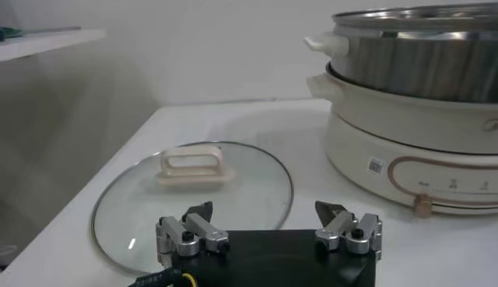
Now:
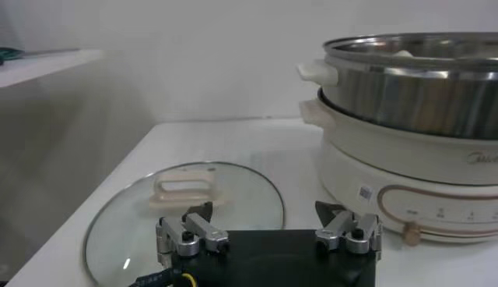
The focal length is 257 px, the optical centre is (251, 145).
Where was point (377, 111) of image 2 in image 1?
[388, 78]
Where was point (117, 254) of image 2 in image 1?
[125, 230]
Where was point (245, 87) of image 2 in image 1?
[249, 68]
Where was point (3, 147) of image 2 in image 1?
[8, 132]
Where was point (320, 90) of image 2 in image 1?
[329, 65]
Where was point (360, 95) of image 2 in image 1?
[372, 63]
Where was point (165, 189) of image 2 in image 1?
[172, 165]
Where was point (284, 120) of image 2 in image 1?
[289, 102]
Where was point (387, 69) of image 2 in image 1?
[400, 34]
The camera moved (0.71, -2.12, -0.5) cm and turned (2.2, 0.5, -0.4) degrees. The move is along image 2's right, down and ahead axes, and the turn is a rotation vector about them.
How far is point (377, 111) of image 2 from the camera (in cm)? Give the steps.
In image 1: (388, 78)
Lens distortion: small
Without the rotation = (388, 78) rotated by (-2.2, -0.5, 0.4) degrees = (384, 90)
Disparity in y = 90 - 111 = -21 px
Pixels from centre = 90 - 145 = -55 px
Depth = (focal length · move down - pixels from centre · move ahead) / disparity = (257 · (-2.12) - (-55) · (-0.5)) / (-21) = (-544.84 - 27.5) / (-21) = -572.34 / (-21) = 27.3 cm
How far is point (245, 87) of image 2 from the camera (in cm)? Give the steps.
In image 1: (249, 68)
Lens distortion: small
Without the rotation = (249, 68) rotated by (-2.2, -0.5, 0.4) degrees = (247, 79)
Disparity in y = 79 - 87 = -8 px, too small to triangulate
Depth ≈ 68.3 cm
